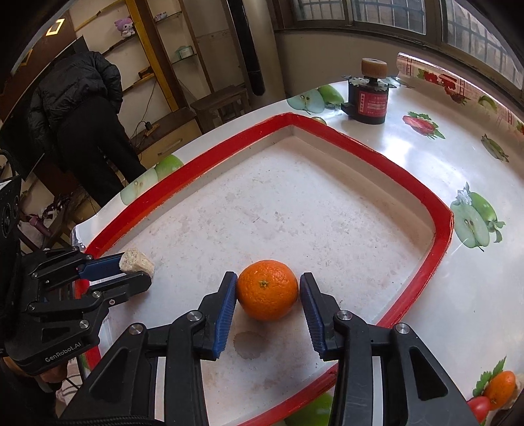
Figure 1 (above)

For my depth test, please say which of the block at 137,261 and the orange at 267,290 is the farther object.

block

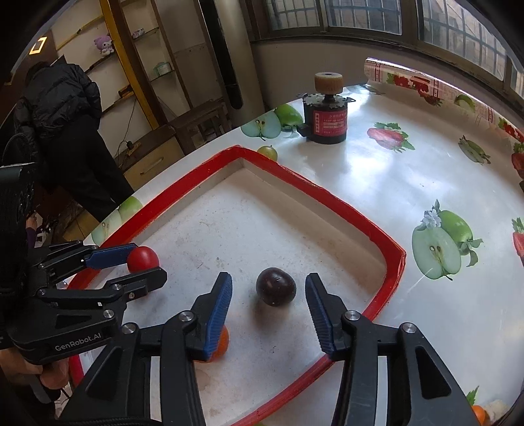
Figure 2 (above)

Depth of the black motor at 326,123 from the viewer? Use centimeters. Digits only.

21.5

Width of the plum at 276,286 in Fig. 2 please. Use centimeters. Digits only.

2.7

